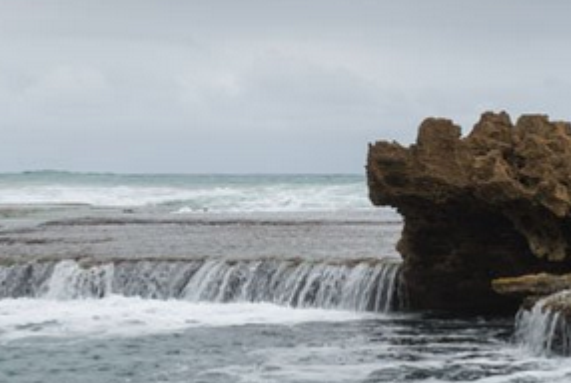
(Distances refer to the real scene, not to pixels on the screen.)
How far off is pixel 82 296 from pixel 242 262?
458 centimetres

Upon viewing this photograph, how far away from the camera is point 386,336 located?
25.9 metres

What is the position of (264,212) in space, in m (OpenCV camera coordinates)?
(-1.25, 1.28, 74.32)

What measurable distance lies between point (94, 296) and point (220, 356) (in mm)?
11421

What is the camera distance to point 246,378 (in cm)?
2096

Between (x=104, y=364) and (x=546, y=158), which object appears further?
(x=546, y=158)

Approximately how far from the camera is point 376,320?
28.7m

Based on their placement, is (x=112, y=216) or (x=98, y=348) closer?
(x=98, y=348)

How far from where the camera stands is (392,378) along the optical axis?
20.5 meters

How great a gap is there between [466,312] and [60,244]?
17.6m

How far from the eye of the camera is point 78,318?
29978mm

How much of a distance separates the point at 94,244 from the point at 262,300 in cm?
1179

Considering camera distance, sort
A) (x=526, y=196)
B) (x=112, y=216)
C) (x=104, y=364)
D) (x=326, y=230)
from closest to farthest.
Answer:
(x=104, y=364) → (x=526, y=196) → (x=326, y=230) → (x=112, y=216)

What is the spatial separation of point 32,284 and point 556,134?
15.5 meters

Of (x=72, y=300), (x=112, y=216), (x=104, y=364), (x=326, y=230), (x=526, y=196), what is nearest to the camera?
(x=104, y=364)

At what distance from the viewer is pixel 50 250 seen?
131ft

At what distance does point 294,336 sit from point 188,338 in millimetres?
2252

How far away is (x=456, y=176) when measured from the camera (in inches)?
1086

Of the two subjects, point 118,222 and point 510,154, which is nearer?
point 510,154

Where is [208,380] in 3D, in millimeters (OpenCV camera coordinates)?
(-1293, 3206, 20856)

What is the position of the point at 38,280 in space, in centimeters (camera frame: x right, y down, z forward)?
(-695, 251, 3513)

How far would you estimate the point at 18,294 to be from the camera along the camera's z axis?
34.9 metres

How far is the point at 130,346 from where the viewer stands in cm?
2513
